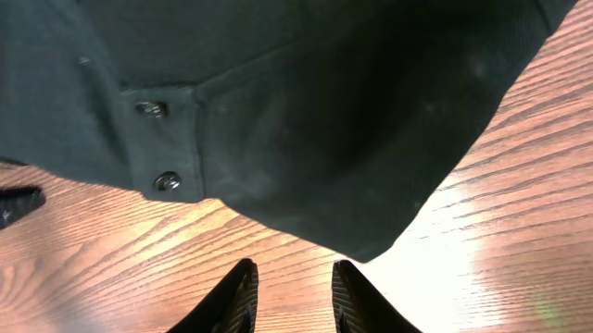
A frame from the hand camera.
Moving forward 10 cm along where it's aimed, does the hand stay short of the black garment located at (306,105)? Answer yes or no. No.
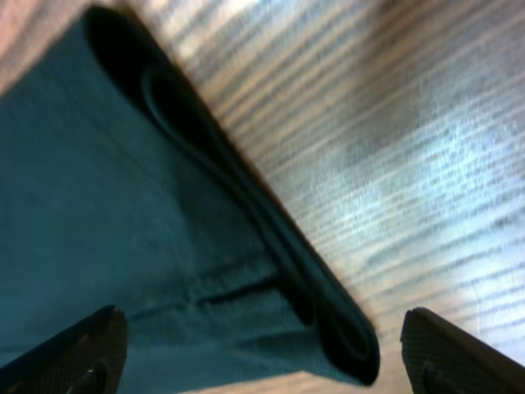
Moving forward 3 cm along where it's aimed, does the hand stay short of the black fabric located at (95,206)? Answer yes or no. Yes.
